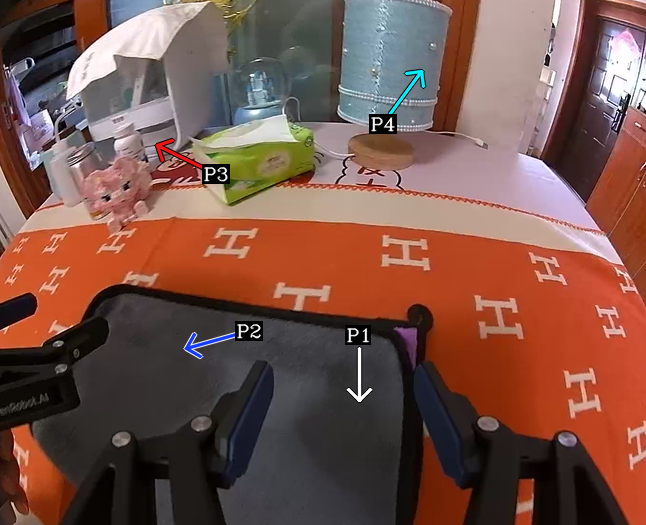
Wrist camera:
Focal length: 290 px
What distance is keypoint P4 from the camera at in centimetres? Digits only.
28.4
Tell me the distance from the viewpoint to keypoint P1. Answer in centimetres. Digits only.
16.9
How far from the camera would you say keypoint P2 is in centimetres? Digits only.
19.9
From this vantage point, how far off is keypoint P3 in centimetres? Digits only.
47.3
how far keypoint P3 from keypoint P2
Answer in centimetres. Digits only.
46.3
